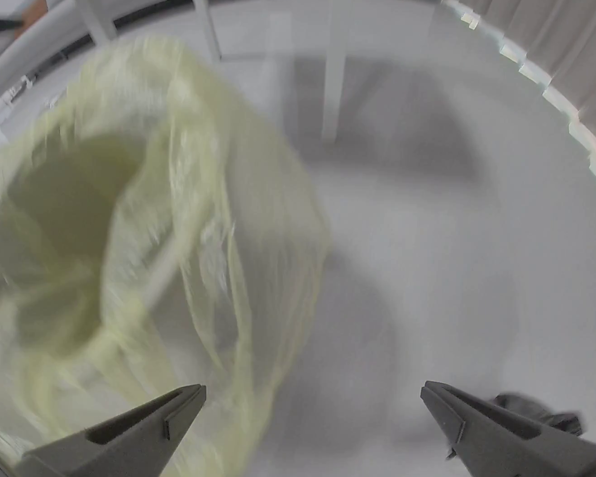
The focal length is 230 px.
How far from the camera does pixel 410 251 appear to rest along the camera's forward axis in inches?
12.82

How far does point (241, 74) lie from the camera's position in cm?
55.3

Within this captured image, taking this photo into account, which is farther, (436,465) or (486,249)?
(486,249)

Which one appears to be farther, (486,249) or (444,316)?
(486,249)

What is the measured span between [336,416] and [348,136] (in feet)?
1.500

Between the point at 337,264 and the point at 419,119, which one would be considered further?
the point at 419,119

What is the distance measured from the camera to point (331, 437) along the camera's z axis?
0.224 metres

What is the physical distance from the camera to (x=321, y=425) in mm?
232

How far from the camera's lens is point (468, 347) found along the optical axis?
259 millimetres

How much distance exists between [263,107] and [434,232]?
1.378 ft

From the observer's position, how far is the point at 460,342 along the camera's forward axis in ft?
0.865

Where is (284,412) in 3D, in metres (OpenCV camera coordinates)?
(-0.019, 0.213, 0.241)

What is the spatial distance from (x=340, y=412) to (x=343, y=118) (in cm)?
50.9

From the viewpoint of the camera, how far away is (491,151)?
41.9 cm

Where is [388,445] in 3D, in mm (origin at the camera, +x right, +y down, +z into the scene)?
(113, 258, 213)

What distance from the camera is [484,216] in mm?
348

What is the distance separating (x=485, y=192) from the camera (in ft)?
1.213

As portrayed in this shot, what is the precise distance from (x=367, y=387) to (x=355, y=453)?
0.089 metres

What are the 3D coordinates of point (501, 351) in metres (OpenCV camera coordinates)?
(0.306, 0.160, 0.250)

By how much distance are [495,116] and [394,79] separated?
29.3cm

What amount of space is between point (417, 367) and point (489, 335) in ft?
0.431

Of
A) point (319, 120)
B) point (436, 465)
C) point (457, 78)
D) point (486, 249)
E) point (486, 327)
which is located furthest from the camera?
point (457, 78)

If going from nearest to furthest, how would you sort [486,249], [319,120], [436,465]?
[436,465], [486,249], [319,120]
